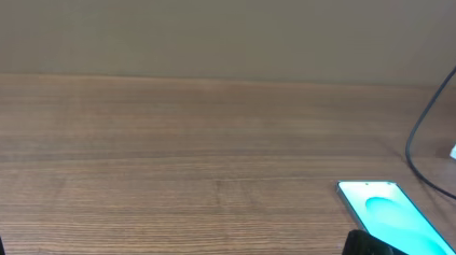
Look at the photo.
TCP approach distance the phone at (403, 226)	189 millimeters
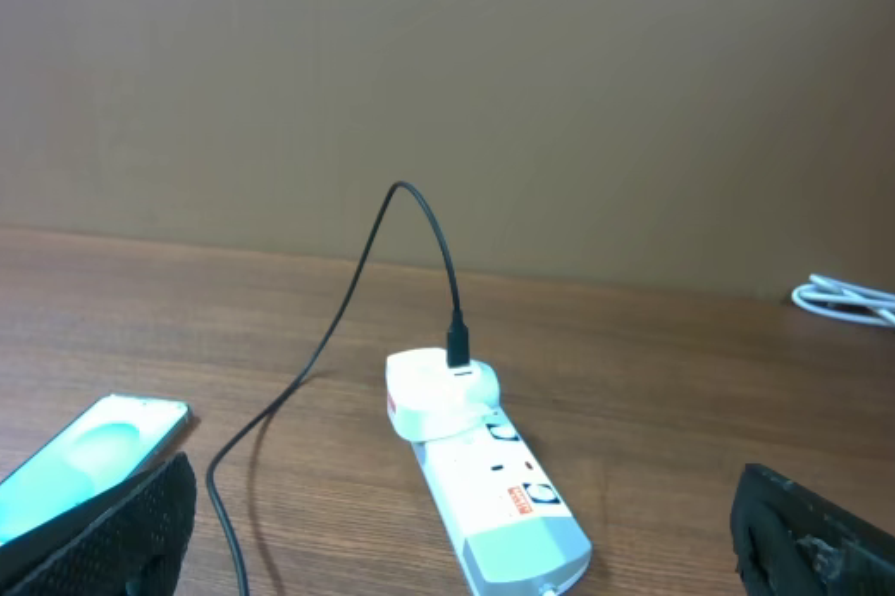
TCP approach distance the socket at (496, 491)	163 millimeters
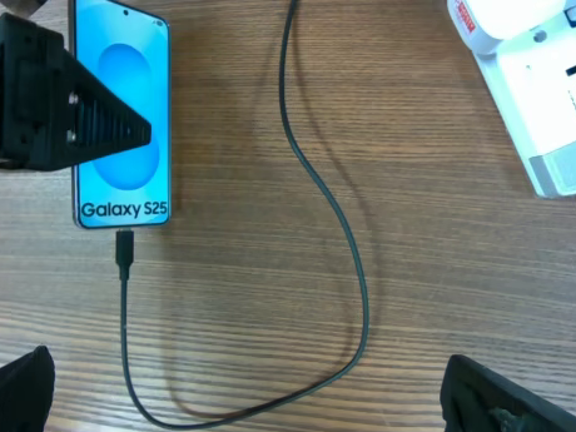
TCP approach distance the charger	185 millimeters
